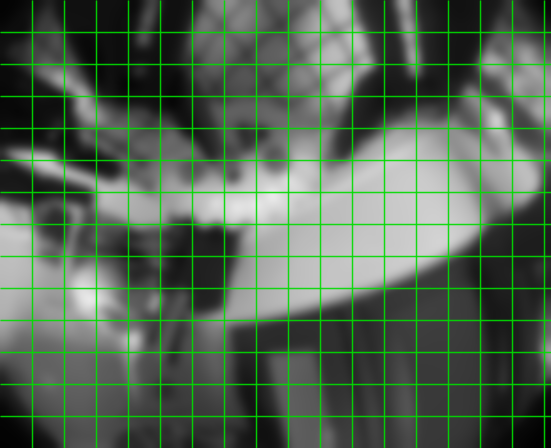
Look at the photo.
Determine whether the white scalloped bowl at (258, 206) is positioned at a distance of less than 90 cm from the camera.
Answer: yes
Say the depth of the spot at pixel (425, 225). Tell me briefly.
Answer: Depth: 29 cm.
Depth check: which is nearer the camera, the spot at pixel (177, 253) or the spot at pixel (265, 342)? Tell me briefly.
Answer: The nearer one is the spot at pixel (177, 253).
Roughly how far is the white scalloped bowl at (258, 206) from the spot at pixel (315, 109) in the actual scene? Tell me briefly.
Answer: Around 22 cm.
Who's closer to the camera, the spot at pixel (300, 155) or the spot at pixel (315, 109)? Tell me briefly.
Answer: Pretty sure it's the spot at pixel (315, 109).
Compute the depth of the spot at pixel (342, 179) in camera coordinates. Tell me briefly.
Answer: Around 40 cm.
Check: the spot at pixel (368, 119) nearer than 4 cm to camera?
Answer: no
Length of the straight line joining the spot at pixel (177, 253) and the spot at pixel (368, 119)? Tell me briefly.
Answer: Just about 39 cm.
